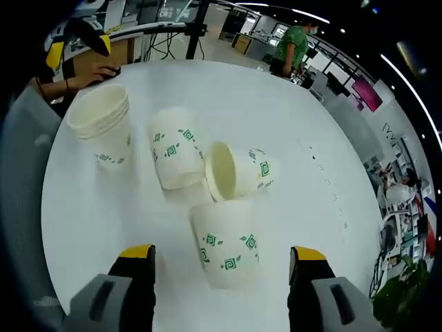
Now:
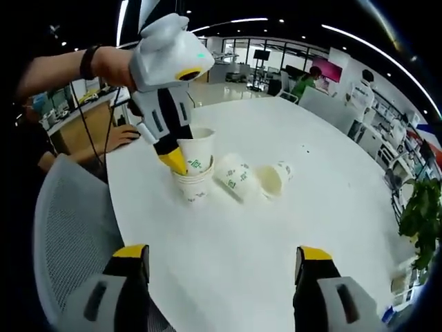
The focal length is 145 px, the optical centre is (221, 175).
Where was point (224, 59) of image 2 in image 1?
[269, 40]
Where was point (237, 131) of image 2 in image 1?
[229, 96]
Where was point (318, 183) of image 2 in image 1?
[305, 208]
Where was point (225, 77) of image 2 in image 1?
[263, 57]
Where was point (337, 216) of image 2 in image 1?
hidden
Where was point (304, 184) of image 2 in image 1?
[286, 201]
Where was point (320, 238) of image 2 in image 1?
[263, 293]
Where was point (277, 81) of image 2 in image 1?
[313, 82]
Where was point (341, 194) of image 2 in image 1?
[329, 236]
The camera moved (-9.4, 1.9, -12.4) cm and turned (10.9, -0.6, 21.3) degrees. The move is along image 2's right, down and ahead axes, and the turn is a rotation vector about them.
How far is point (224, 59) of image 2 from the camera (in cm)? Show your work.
Same point in image 1: (269, 40)
Lens distortion: too large to triangulate
Estimated depth ≈ 368.9 cm
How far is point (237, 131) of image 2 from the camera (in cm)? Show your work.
Same point in image 1: (229, 96)
Lens distortion: too large to triangulate
Estimated depth ≈ 49.3 cm
